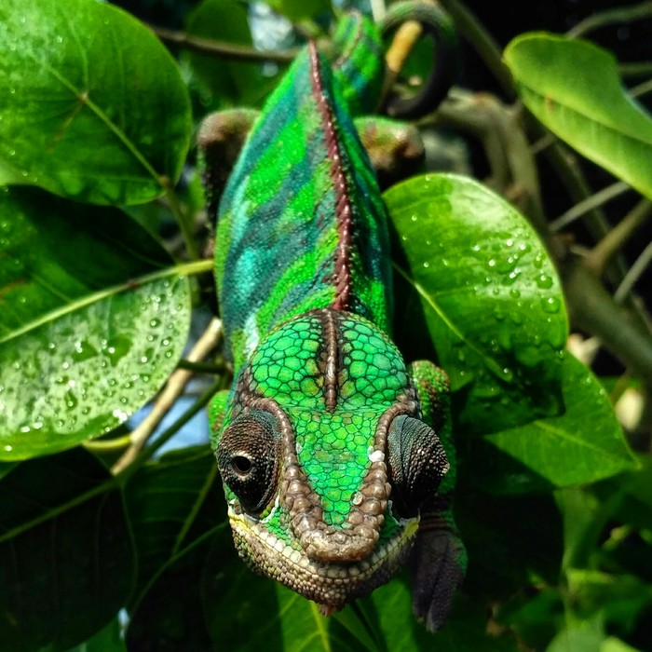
How far off is the green leaf at (482, 297) from the spot at (246, 224) in centimeters? 6
Work out whether the spot at (596, 301) or the spot at (444, 234) is the more distant one. spot at (596, 301)
How far back from the lens is the green leaf at (482, 297) in centimeters? 25
The spot at (246, 224): less than 40 cm from camera? yes
Between the spot at (596, 301) and the spot at (103, 249), how far is it in centimeters? 14
What is the distance between the camera and the spot at (103, 249) in centimeters? 27
